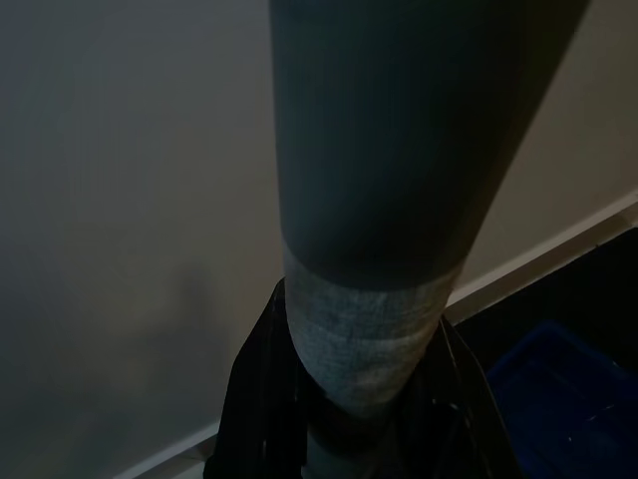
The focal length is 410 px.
camera depth of the spot at [155, 336]:
40.3cm
the spot at [473, 388] observed depth:
6.3cm
nearer to lens (the spot at [483, 283] / the spot at [374, 400]):
The spot at [374, 400]
distance from camera to the spot at [293, 320]:
6.5cm
depth at the spot at [251, 352]:
6.9cm
the spot at [261, 346] camera range:
6.9cm
the spot at [473, 388]–the spot at [261, 346] distance:
3.5cm
